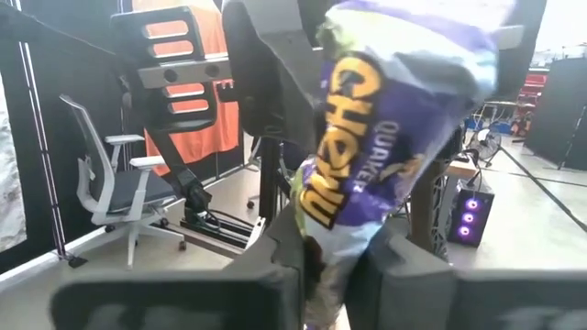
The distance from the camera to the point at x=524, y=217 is three hundred twelve centimetres.
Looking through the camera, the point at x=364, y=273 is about seven centimetres away.
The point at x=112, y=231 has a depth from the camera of two hundred three centimetres.
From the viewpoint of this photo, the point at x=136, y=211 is one hundred seventy-two centimetres away.
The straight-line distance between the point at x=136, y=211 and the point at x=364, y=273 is one hundred ninety-one centimetres.
